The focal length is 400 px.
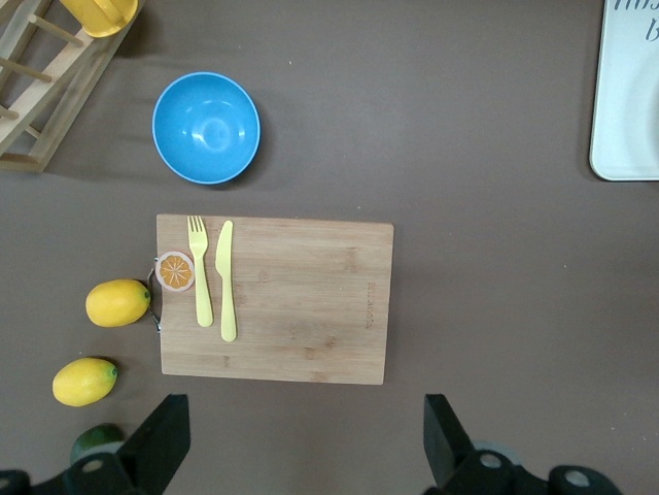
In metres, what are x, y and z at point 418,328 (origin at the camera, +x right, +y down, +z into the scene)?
(0.126, 0.112, 0.585)

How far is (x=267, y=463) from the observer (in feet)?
2.05

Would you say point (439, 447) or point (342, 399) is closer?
point (439, 447)

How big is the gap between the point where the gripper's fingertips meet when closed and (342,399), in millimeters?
470

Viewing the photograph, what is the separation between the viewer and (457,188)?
55.3 centimetres

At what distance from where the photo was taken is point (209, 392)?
60.6cm

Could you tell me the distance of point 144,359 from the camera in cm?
59.9

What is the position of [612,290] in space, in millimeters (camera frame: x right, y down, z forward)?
(405, 55, 573)

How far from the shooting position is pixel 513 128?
0.54 meters

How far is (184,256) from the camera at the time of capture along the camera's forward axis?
0.56 m

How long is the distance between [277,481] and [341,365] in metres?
0.23

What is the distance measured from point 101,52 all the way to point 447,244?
1.727 ft

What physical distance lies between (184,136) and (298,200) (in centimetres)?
17.0

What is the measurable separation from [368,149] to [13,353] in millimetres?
610

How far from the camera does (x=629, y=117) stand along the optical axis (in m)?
0.53

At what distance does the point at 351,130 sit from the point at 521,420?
0.50 meters

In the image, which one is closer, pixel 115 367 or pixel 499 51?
pixel 499 51

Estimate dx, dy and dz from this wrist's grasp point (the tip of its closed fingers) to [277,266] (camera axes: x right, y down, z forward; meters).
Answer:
(-0.067, -0.042, 0.396)

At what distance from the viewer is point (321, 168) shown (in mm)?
551

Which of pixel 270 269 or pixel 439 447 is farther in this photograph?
pixel 270 269

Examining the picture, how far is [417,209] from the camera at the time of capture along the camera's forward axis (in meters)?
0.56

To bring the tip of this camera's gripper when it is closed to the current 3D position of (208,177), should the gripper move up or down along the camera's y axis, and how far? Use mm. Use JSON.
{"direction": "up", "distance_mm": 159}

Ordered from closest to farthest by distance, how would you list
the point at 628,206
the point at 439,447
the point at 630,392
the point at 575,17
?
the point at 439,447 → the point at 575,17 → the point at 628,206 → the point at 630,392

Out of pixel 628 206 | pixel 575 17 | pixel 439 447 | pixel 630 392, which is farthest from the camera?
pixel 630 392

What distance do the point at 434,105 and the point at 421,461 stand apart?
20.90 inches

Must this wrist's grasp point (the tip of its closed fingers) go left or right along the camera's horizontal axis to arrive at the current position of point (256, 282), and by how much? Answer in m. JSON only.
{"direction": "left", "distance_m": 0.097}

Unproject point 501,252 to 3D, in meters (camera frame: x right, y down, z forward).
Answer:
(0.241, 0.000, 0.566)
